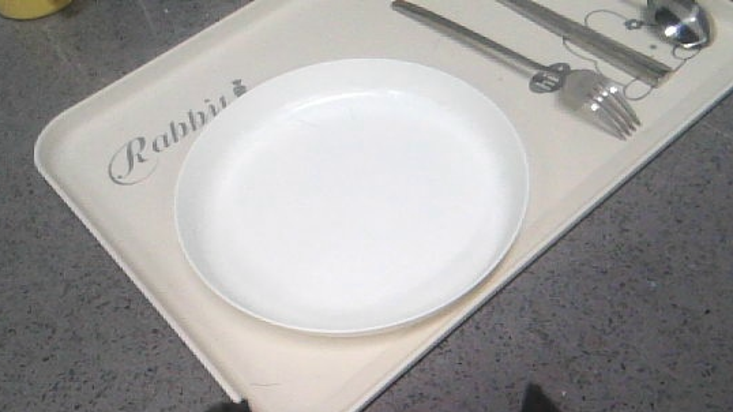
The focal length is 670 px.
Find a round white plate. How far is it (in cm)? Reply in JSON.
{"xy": [350, 197], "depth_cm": 36.3}
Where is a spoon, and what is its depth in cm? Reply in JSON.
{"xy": [695, 30], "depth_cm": 40.8}
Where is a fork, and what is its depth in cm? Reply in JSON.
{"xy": [590, 92], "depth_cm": 39.1}
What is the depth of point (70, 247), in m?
0.366
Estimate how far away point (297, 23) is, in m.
0.451
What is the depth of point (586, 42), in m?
0.416
